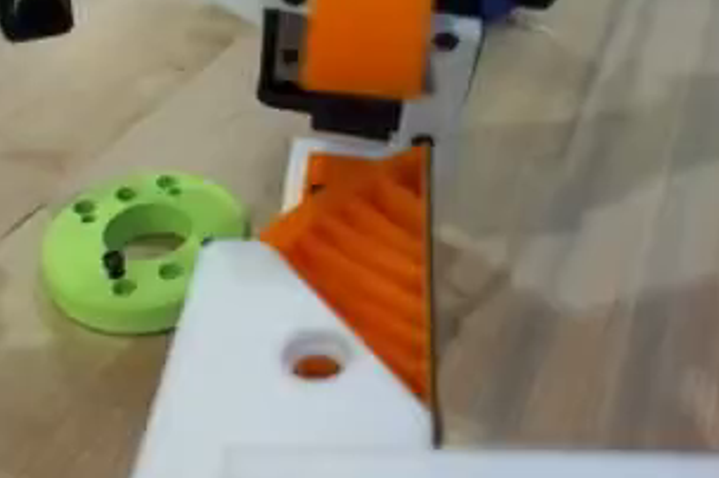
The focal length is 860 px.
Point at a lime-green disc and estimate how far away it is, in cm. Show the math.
Location: (143, 225)
Edges: (72, 319), (193, 176)
Size in pixels = sqrt((193 - 72)^2 + (319 - 176)^2) = 187 px
Real size: about 8.6 cm
Depth = focal length * real size / size in pixels = 860 * 8.6 / 187 = 39.6 cm
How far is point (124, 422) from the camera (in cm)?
32.5
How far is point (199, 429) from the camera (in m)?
0.123
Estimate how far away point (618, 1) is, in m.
0.648
